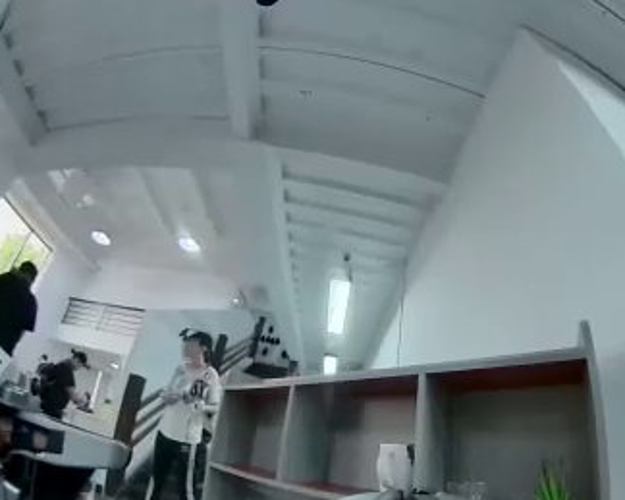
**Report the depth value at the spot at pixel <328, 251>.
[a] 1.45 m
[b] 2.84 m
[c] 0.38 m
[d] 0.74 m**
[b]

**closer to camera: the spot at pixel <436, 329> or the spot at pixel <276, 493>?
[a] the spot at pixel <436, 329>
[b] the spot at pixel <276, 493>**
[b]

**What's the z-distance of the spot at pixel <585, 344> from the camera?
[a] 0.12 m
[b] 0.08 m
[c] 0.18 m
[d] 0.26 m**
[d]

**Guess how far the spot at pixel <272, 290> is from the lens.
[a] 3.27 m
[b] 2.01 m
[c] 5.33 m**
[a]

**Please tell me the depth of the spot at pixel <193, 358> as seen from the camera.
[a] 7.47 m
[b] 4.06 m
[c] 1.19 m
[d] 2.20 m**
[d]

